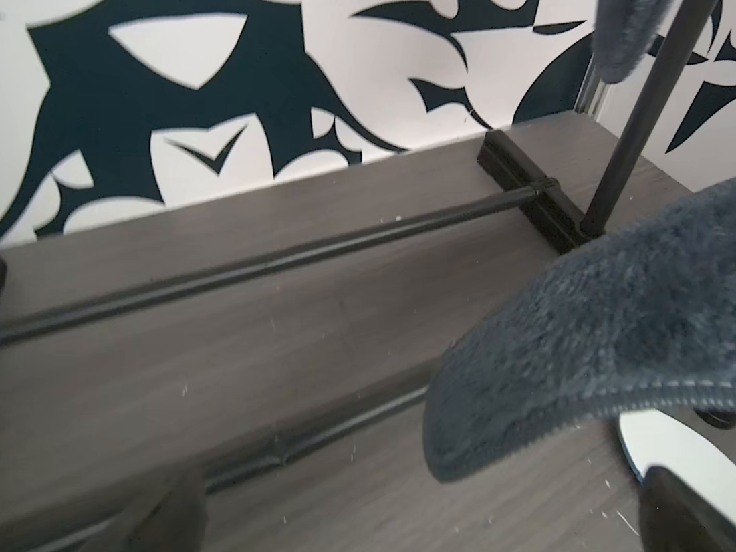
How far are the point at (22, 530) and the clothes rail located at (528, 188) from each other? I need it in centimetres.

49.5

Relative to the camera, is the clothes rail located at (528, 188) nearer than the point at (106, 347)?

no

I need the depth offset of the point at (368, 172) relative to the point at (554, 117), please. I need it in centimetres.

-11.2

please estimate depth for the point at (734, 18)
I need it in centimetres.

50.1

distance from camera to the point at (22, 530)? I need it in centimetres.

30.6

